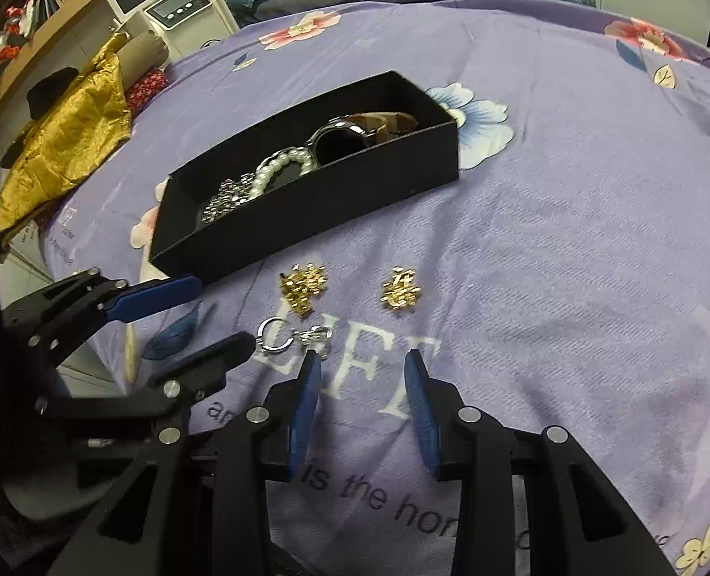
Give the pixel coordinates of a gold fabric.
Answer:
(63, 135)

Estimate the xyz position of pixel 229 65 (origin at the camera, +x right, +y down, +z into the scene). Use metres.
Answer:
(-0.241, -0.418, 0.415)

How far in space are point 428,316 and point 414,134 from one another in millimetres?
90

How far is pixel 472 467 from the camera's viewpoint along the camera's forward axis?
0.058m

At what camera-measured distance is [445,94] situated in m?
0.212

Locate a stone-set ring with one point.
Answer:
(315, 336)

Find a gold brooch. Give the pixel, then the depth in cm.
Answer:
(303,285), 16.1 cm

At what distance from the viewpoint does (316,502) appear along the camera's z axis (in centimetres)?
11.0

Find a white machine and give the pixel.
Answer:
(166, 3)

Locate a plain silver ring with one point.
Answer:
(274, 335)

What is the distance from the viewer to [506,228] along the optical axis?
0.137 meters

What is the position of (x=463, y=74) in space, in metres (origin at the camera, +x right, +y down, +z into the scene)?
(0.102, -0.201, 0.218)

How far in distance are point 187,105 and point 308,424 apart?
1.703 feet

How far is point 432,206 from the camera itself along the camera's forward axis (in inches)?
6.20

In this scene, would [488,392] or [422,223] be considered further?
[422,223]

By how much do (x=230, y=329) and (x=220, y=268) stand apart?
0.039 m

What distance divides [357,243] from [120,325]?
21.2 centimetres

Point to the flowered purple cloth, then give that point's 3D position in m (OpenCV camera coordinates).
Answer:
(581, 237), at (0.116, -0.025, 0.120)

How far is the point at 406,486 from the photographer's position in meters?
0.103

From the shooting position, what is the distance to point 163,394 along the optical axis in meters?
0.089

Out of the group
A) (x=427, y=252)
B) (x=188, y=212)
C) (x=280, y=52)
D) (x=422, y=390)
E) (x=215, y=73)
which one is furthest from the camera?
(x=215, y=73)

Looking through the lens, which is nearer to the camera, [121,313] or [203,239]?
[121,313]

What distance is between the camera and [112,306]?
4.63 inches
